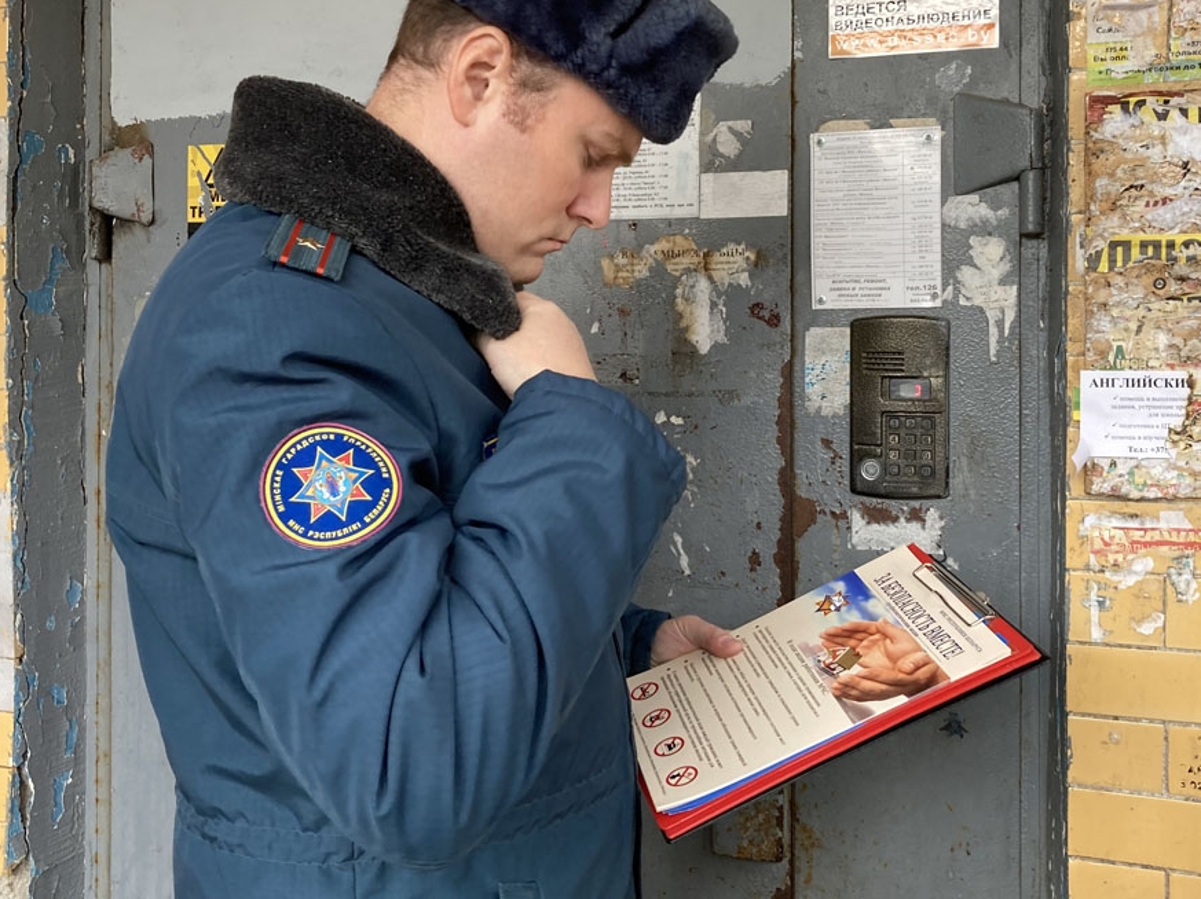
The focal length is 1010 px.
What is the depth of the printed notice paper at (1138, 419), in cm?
147.7
